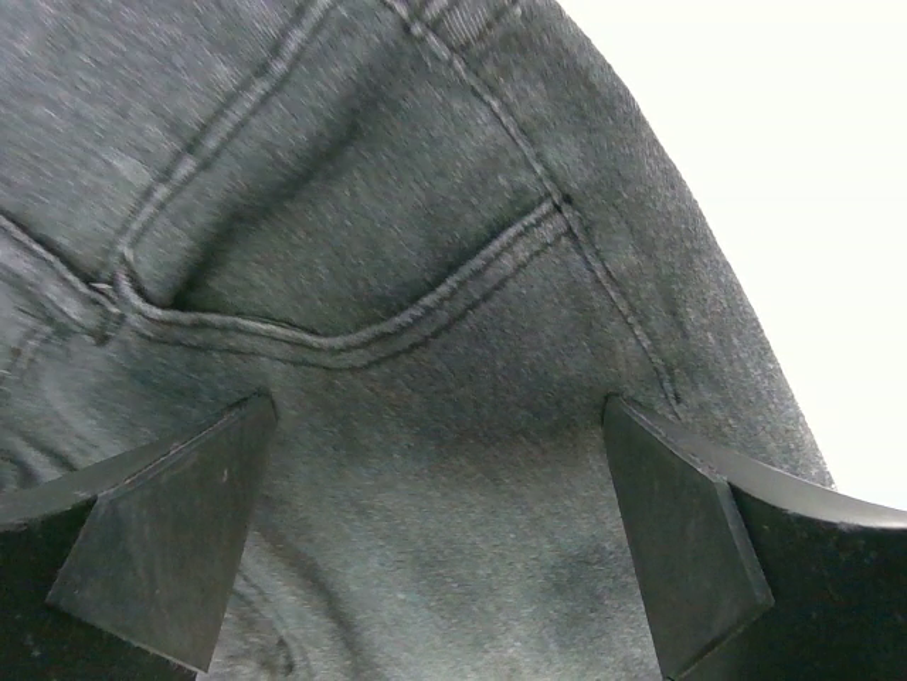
<question>From the wrist camera view, how far is the dark fabric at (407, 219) from the fingertips?
[A] 5 cm [B] 3 cm [C] 8 cm [D] 12 cm</question>
<answer>[A] 5 cm</answer>
